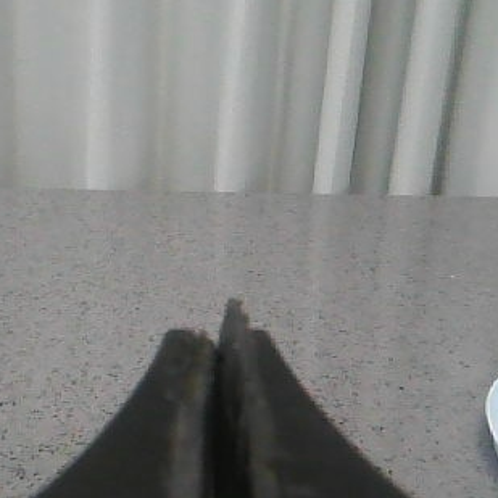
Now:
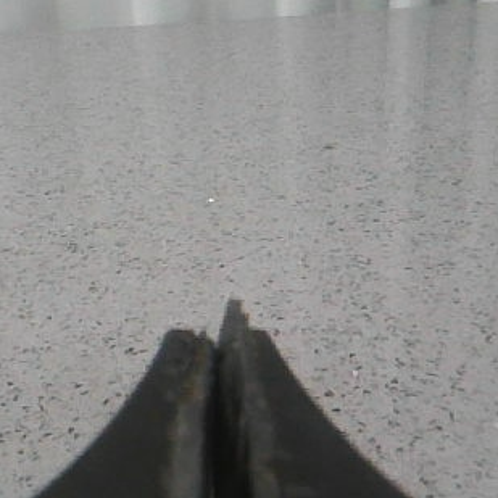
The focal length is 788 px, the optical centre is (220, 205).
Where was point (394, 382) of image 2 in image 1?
out of view
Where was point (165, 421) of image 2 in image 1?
on the gripper
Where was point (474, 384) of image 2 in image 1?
out of view
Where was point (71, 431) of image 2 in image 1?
out of view
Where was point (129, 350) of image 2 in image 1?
out of view
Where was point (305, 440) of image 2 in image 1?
on the gripper
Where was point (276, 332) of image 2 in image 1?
out of view
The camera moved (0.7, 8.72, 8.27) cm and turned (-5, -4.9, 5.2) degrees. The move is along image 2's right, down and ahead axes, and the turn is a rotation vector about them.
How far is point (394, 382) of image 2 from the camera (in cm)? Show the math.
Match in image 1: out of view, so can't triangulate
Depth ≈ 23.9 cm
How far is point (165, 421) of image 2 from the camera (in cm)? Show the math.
Match in image 1: it moves with the camera, so can't triangulate
Depth ≈ 8.9 cm
